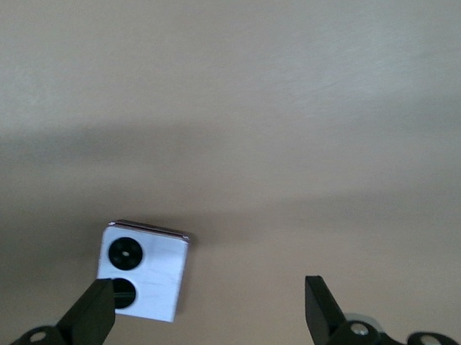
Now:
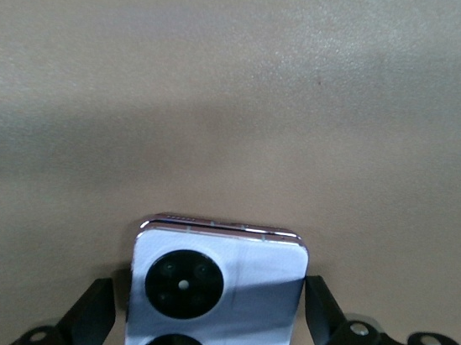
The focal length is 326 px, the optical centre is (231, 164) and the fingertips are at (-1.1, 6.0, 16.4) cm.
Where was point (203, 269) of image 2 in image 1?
[135, 247]
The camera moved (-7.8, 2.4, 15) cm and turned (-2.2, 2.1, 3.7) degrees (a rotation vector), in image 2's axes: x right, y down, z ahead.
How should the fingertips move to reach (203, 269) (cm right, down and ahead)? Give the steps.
In image 1: (135, 247)
Lens distortion: small
With the camera's turn undone = (135, 247) rotated by (2.2, -2.1, -3.7) degrees = (128, 241)
Parallax in x = 128 - 203 = -75 px
Pixels from centre = 128 - 231 = -103 px
Depth = (focal length * move right - pixels from centre * move ahead) / parallax = (326 * (-7.8) - (-103) * 15) / (-75) = (-2542.8 - (-1545)) / (-75) = -997.8 / (-75) = 13.3 cm
Right of the camera = (x - centre x) * depth / focal length = (203 - 231) * 13.3 / 326 = -1.1 cm
Down from the camera = (y - centre y) * depth / focal length = (269 - 164) * 13.3 / 326 = 4.3 cm
From the fingertips = (right, down, depth) - fingertips = (-1.1, 4.3, 13.3) - (-1.1, 6.0, 16.4) = (0.0, -1.7, -3.1) cm
Between the fingers? no
